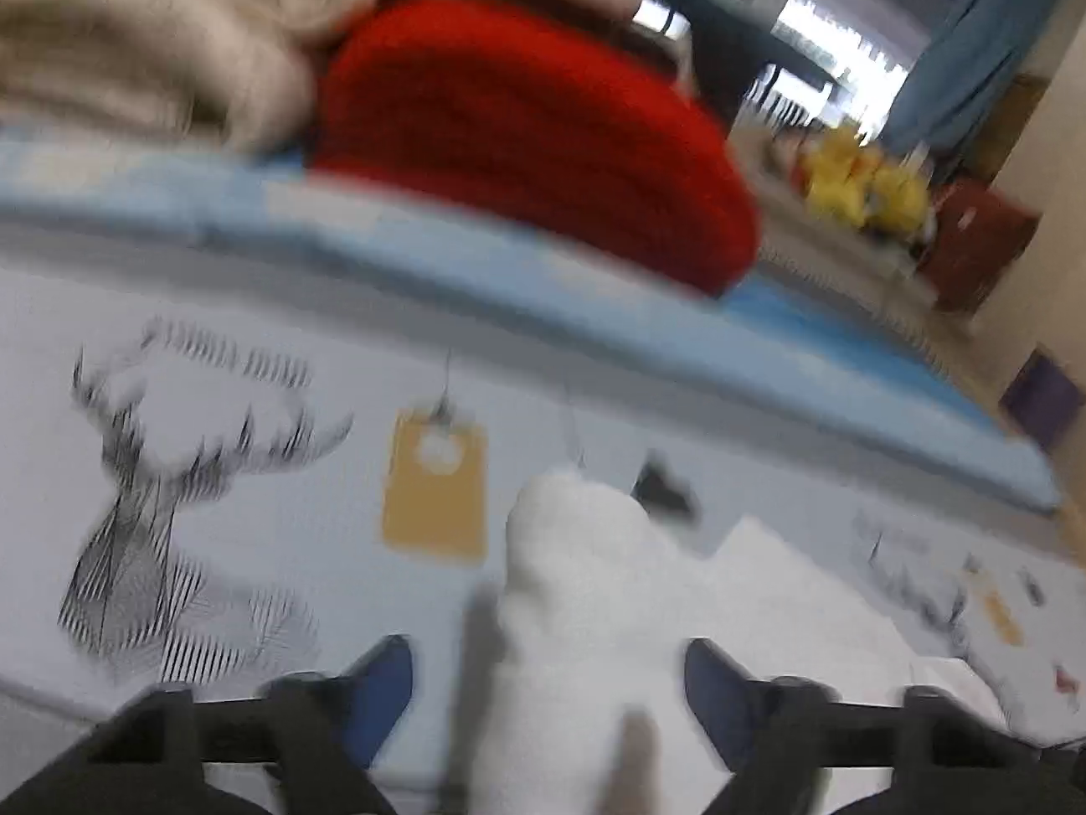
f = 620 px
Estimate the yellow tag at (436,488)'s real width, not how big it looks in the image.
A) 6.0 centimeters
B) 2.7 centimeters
A

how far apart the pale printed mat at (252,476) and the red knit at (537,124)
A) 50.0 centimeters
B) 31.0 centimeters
A

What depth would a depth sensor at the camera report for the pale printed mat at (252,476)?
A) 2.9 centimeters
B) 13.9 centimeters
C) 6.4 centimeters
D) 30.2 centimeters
D

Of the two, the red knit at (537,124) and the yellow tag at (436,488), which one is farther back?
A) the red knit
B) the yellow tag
A

